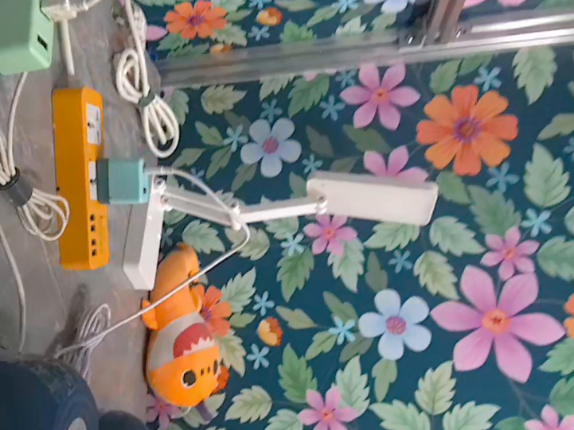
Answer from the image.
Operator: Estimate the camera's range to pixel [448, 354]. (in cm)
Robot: It's roughly 80.0 centimeters from the lens.
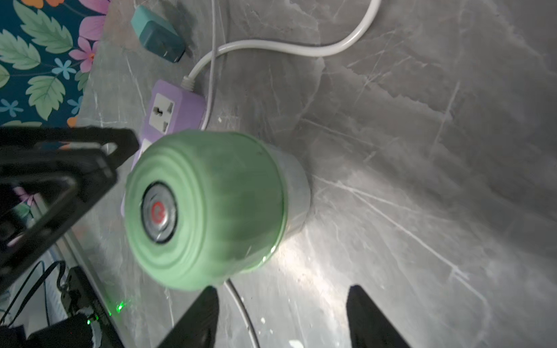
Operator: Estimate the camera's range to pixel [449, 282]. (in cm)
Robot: It's roughly 15.0 centimeters from the lens.
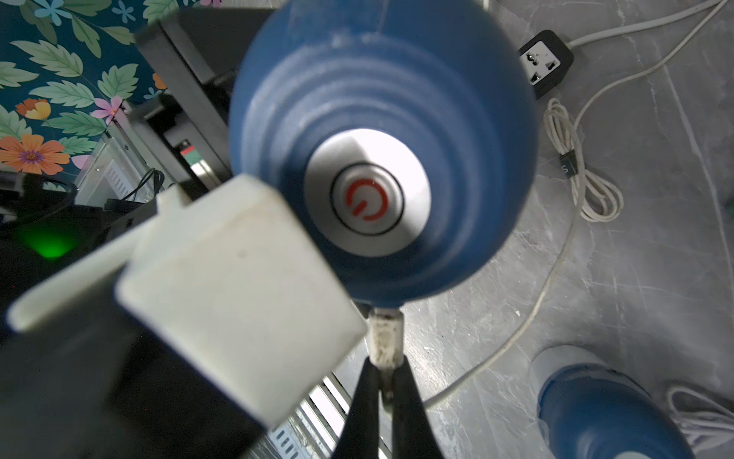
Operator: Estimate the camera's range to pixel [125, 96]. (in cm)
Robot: It's roughly 50.6 centimeters from the lens.
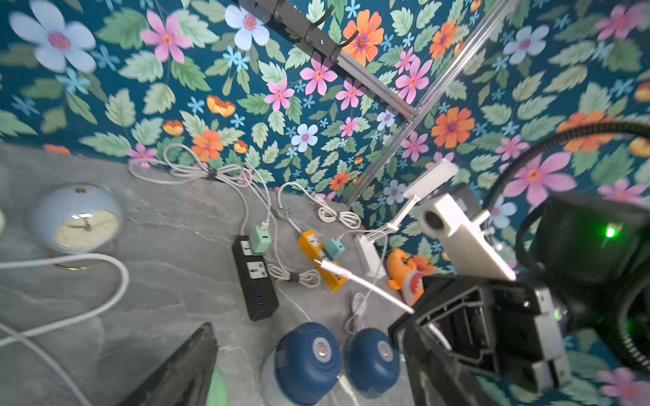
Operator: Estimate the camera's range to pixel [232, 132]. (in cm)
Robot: It's roughly 56.6 centimeters from the lens.
